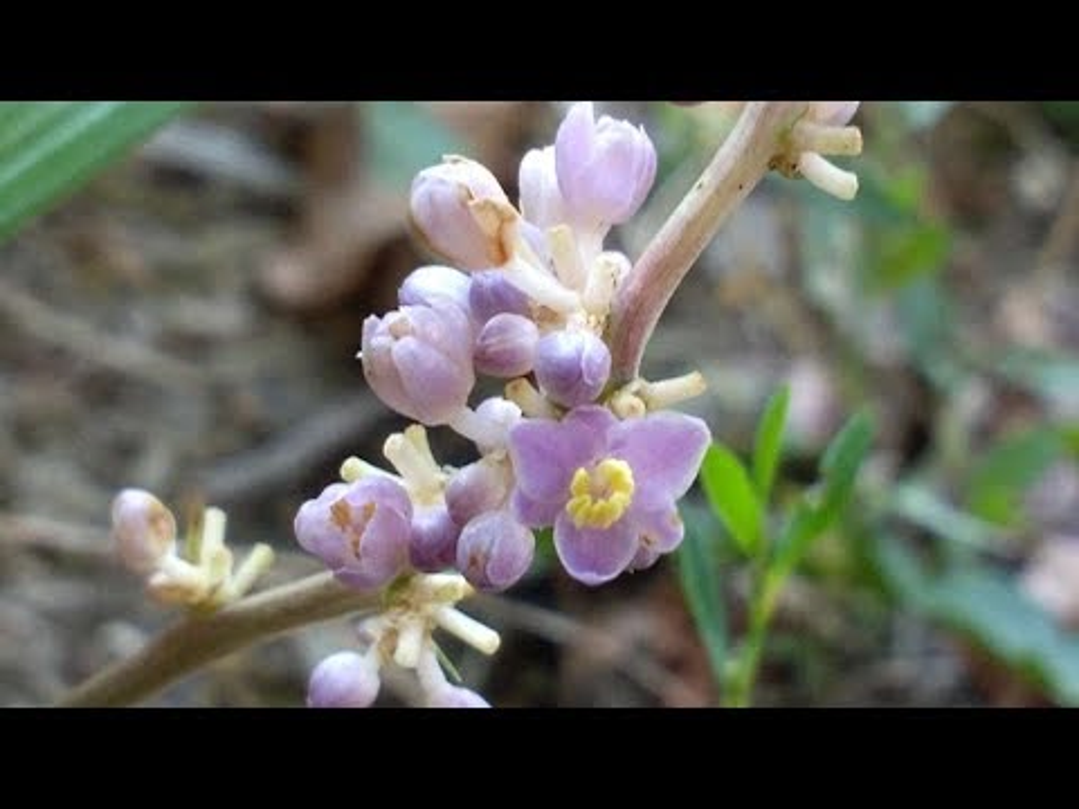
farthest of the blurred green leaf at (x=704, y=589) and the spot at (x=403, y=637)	the blurred green leaf at (x=704, y=589)
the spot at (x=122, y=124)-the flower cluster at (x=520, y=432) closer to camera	the flower cluster at (x=520, y=432)
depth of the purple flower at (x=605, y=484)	143 mm
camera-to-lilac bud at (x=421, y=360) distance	143 mm
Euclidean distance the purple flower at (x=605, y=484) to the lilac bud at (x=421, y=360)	12 mm
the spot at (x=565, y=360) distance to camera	140 mm
